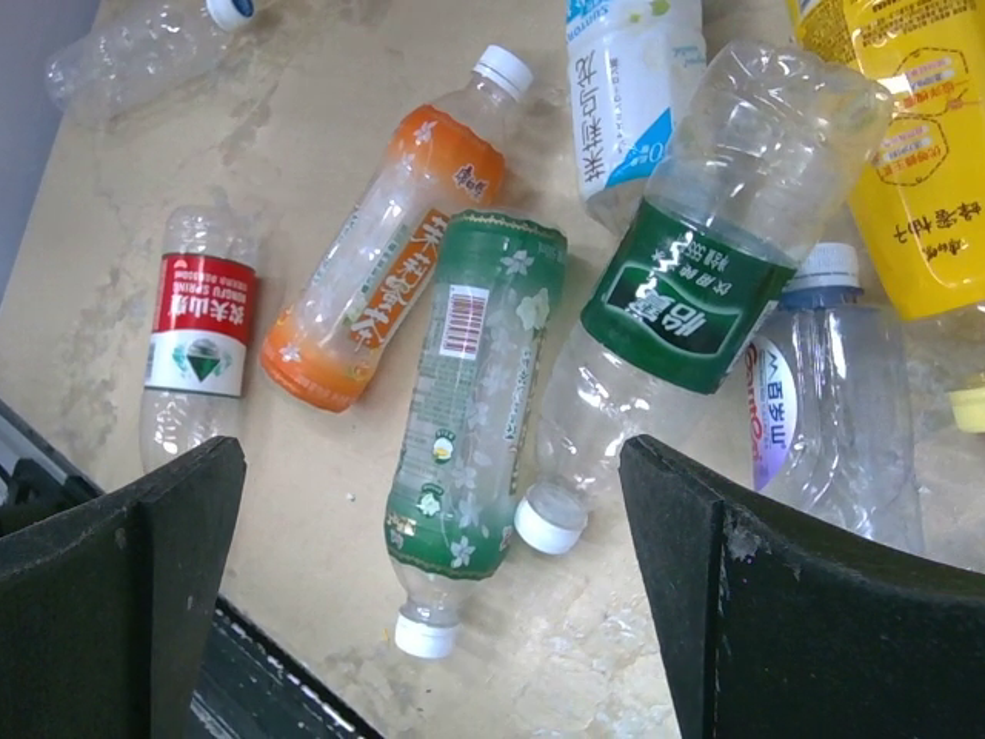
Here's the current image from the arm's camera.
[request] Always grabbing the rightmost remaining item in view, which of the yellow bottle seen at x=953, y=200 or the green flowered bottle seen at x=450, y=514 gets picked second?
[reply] The green flowered bottle.
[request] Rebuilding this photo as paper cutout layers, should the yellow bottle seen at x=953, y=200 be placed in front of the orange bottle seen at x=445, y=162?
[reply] Yes.
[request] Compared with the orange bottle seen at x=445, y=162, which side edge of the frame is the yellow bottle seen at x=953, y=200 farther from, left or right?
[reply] Left.
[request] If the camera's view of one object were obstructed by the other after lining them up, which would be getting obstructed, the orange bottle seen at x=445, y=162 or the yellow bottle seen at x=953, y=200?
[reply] The orange bottle.
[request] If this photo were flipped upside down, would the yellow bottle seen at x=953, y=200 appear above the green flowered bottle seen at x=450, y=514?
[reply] No.
